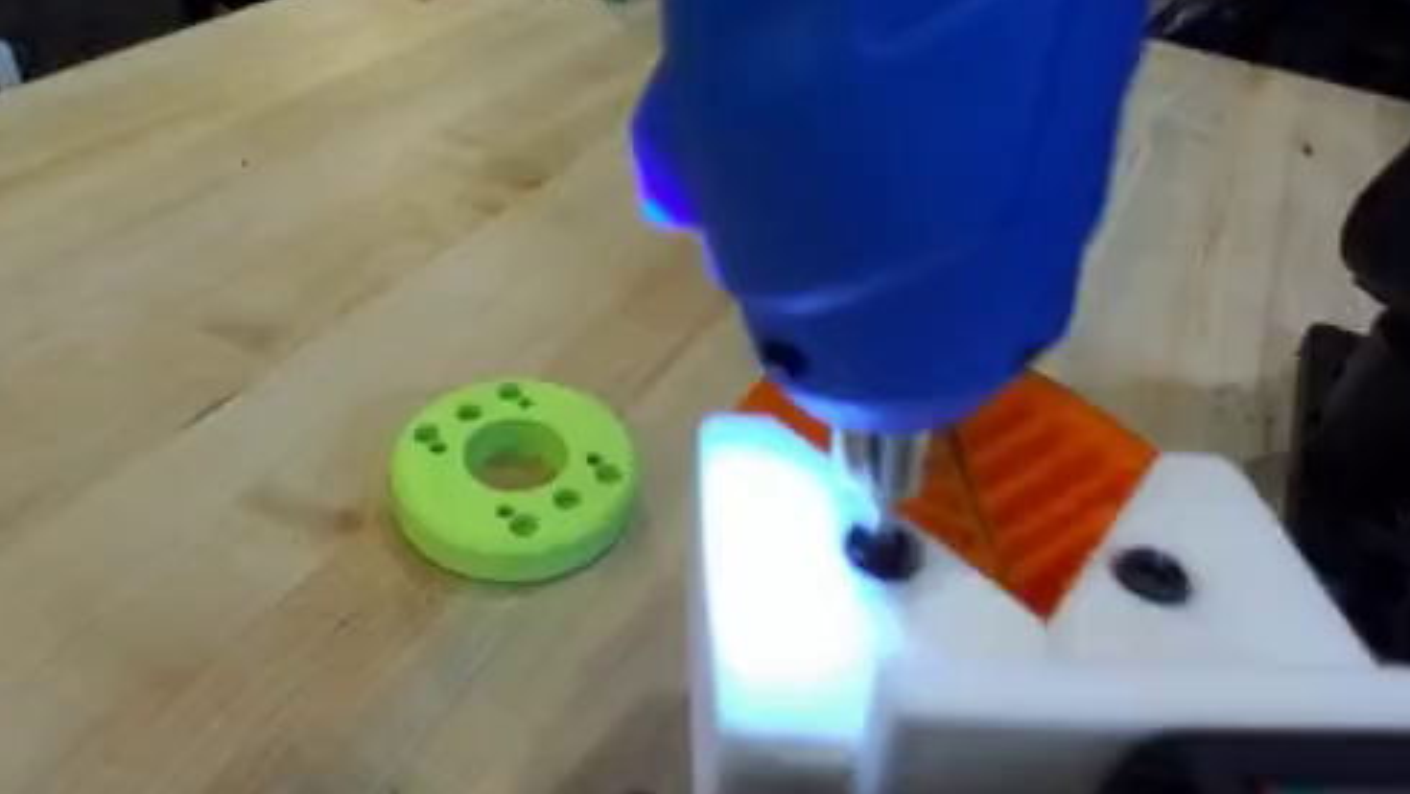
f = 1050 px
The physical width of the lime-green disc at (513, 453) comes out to 3.4 in.
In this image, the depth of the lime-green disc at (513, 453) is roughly 15.9 in.
